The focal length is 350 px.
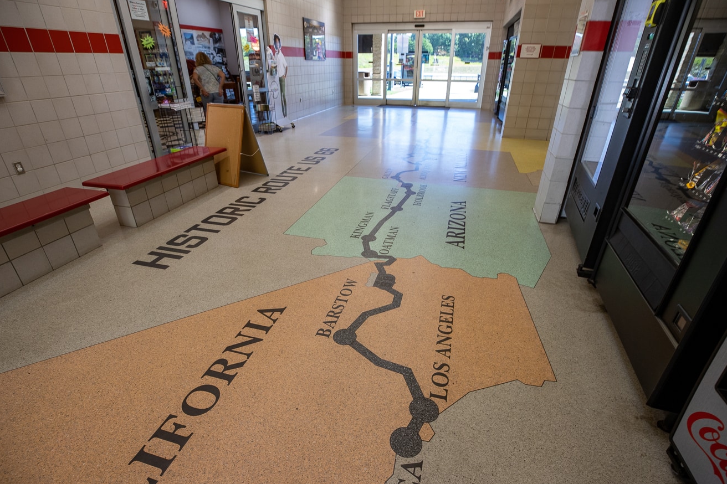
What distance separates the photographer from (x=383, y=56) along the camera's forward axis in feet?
36.0

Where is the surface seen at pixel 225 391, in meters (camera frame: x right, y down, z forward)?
(-0.68, 0.74, 1.70)

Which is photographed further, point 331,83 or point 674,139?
point 331,83

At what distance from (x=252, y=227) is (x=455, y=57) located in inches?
383

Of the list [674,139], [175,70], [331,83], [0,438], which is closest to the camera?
[0,438]

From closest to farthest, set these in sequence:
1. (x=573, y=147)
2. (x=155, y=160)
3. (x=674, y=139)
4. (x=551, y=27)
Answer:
(x=674, y=139) < (x=573, y=147) < (x=155, y=160) < (x=551, y=27)

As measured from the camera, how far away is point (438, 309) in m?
2.26

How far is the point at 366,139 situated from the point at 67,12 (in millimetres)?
4539

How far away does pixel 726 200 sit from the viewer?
1.26m

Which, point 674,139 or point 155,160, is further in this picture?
point 155,160

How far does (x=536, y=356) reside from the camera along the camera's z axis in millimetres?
1903

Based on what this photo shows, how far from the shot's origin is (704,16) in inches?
67.5

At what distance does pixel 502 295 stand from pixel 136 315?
241cm

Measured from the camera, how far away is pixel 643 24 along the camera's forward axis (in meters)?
2.34

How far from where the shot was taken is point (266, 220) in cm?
352

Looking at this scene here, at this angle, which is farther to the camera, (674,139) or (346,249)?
(346,249)

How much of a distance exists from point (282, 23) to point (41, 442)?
851 cm

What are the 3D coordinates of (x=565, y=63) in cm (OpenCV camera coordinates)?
(383, -337, 660)

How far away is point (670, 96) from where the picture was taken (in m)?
1.88

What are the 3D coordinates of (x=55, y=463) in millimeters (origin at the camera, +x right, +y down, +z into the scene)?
(-1256, 902, 1412)

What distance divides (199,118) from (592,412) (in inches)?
186

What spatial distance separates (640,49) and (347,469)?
289 centimetres

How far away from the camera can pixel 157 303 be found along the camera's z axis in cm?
232
